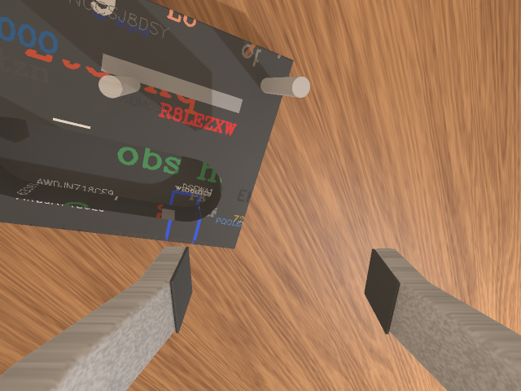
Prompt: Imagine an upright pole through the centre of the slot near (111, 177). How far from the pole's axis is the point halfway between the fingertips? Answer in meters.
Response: Approx. 0.08 m.

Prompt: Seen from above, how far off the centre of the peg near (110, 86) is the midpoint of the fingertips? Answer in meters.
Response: Approx. 0.09 m.

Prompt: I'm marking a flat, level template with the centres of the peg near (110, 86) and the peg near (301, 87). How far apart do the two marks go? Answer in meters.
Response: Approx. 0.07 m.

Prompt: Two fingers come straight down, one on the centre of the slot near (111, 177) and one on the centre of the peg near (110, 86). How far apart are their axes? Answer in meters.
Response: Approx. 0.05 m.

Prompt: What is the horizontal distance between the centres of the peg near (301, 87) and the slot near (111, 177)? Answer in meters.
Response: Approx. 0.09 m.

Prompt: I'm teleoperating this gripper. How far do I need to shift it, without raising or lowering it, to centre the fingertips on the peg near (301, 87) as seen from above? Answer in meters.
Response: Approx. 0.08 m.

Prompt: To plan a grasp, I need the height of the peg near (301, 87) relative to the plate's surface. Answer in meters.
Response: Approx. 0.04 m.

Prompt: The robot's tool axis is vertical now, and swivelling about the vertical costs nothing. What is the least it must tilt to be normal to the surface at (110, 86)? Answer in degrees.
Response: Approx. 0 deg.

